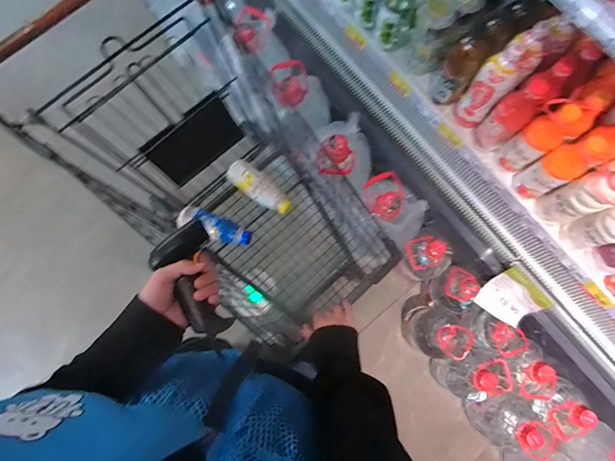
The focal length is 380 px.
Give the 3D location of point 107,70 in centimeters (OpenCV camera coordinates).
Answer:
(-36.1, -29.2, 72.2)

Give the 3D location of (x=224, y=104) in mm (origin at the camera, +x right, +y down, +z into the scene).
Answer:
(-198, -304, 933)

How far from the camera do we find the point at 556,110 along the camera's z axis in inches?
33.67

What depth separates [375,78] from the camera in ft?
4.02

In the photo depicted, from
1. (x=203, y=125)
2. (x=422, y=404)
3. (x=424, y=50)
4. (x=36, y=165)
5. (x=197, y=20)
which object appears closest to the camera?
(x=197, y=20)

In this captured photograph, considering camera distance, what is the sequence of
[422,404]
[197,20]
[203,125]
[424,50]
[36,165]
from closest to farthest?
[197,20] < [203,125] < [424,50] < [422,404] < [36,165]

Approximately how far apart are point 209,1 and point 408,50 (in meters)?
0.62

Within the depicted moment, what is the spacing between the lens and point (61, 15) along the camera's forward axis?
2.310 feet

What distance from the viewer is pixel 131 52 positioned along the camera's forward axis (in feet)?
2.41

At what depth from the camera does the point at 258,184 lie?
3.495ft

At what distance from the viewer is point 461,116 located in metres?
1.05

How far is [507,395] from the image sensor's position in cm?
114.2

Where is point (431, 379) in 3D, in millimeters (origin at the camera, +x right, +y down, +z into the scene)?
(471, 561, 1382)

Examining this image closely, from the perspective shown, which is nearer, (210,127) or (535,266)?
(210,127)

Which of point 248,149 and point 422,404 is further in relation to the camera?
point 422,404

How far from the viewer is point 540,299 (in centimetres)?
101.2

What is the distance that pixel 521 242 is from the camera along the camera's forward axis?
1.08 metres

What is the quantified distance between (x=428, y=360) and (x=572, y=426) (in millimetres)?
495

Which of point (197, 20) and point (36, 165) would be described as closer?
point (197, 20)

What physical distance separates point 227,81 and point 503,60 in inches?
25.35

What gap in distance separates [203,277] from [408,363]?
1125 millimetres

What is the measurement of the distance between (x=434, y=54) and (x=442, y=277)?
67.6cm

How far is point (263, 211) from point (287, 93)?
367mm
